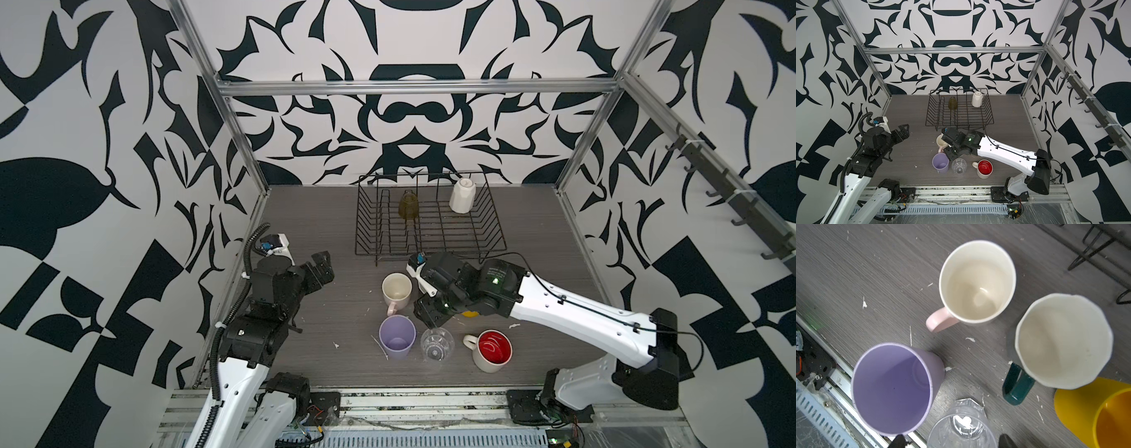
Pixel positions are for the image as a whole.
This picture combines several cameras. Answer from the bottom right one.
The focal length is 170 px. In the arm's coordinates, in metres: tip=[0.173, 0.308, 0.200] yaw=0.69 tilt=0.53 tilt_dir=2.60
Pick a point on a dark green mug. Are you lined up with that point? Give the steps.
Dark green mug: pixel (1063, 340)
Spot straight below the gripper: (973, 382)
Error right in the picture ≈ 0.116 m
Error up in the picture ≈ 0.060 m
Picture right, in the arm's axes = (cos(yaw), sin(yaw)) = (cos(0.69), sin(0.69)) = (0.771, 0.637)
Picture up, in the arm's axes = (-sin(yaw), cos(yaw)) = (-0.637, 0.771)
Move = error right × picture right + error up × picture up = 0.116 × (0.771, 0.637) + 0.060 × (-0.637, 0.771) = (0.051, 0.120) m
Target = tip + move = (0.173, 0.308) + (0.051, 0.120) = (0.224, 0.428) m
Length of the move = √(0.051² + 0.120²) = 0.130 m
Lined up (within 0.02 m)? 0.130 ≥ 0.02, so no
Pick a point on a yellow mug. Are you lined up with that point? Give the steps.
Yellow mug: pixel (1128, 429)
Spot straight below the gripper: (973, 382)
Error right in the picture ≈ 0.190 m
Error up in the picture ≈ -0.041 m
Picture right, in the arm's axes = (cos(yaw), sin(yaw)) = (cos(0.69), sin(0.69)) = (0.771, 0.637)
Picture up, in the arm's axes = (-sin(yaw), cos(yaw)) = (-0.637, 0.771)
Move = error right × picture right + error up × picture up = 0.190 × (0.771, 0.637) + (-0.041) × (-0.637, 0.771) = (0.173, 0.089) m
Target = tip + move = (0.173, 0.308) + (0.173, 0.089) = (0.346, 0.397) m
Length of the move = √(0.173² + 0.089²) = 0.195 m
Lined up (within 0.02 m)? 0.195 ≥ 0.02, so no
